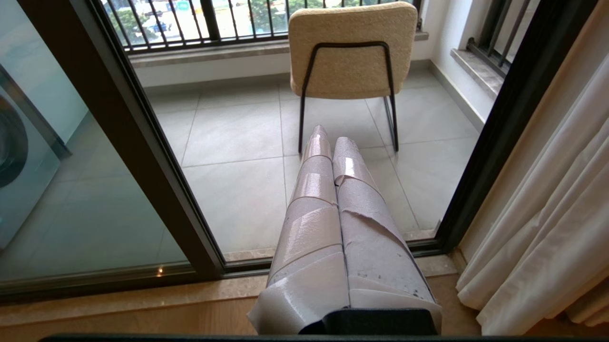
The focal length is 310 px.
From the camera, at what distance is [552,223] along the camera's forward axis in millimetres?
674

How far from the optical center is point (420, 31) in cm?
214.2

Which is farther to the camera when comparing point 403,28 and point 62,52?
point 403,28

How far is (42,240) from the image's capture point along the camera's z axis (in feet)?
3.25

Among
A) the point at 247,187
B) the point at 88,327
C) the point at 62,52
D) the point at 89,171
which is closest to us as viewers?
the point at 62,52

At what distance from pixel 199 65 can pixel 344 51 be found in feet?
4.14

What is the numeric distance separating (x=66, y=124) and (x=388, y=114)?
165.5cm

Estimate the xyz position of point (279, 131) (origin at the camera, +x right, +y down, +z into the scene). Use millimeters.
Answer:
(-143, -286, 1892)

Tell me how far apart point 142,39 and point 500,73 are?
224.4cm

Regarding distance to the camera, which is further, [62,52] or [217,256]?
[217,256]

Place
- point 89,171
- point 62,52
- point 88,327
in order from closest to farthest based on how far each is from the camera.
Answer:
1. point 62,52
2. point 89,171
3. point 88,327

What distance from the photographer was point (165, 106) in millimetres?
2148

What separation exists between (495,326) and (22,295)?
165.9cm

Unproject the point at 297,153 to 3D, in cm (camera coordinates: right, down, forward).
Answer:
(-3.6, -14.0, 174.6)

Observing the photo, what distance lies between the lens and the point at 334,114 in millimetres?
1997

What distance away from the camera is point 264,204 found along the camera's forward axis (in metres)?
1.52

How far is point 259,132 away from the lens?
74.65 inches

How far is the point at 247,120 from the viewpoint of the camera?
6.508 feet

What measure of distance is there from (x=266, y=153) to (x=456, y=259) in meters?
1.09

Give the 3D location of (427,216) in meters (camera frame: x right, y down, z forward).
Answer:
(0.576, 0.178, 1.437)

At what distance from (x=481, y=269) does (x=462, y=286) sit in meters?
0.15

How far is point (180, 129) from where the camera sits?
1.97 m

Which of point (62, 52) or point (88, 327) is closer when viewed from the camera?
point (62, 52)
